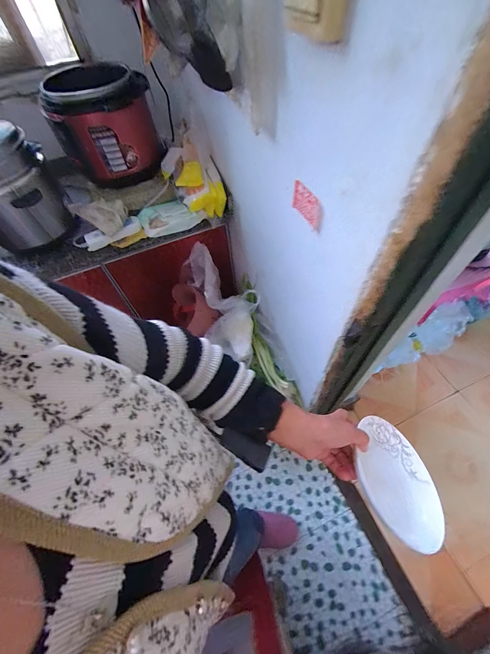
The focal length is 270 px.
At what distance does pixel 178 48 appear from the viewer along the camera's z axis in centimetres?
55.7

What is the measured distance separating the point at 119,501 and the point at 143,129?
3.240 ft

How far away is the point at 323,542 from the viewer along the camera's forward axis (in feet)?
3.45

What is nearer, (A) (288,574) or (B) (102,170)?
(B) (102,170)

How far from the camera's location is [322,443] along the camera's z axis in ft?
1.24

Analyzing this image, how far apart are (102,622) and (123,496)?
0.229ft

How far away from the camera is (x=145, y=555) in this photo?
201 millimetres

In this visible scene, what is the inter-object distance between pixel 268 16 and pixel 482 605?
5.453 feet

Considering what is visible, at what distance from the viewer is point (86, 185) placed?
952 millimetres

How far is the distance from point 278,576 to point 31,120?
70.16 inches

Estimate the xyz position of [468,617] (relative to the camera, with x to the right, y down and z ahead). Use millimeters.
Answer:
(749, 971, 913)

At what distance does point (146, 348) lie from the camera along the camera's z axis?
0.889 ft

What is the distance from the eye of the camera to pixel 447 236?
317mm

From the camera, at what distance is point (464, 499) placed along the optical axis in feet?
3.57

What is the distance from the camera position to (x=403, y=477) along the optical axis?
0.45 m

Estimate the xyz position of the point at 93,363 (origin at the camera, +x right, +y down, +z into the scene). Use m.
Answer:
(-0.100, 0.024, 0.180)

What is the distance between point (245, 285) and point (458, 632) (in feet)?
4.49

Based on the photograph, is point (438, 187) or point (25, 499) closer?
point (25, 499)

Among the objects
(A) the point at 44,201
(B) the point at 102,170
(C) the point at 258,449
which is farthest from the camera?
(B) the point at 102,170

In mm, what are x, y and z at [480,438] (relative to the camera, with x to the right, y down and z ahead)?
(1043, 494, 1206)

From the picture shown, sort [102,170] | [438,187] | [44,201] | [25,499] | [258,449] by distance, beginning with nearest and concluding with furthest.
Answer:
[25,499] → [438,187] → [258,449] → [44,201] → [102,170]

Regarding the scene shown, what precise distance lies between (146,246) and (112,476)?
2.763 feet

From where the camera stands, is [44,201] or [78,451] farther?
[44,201]
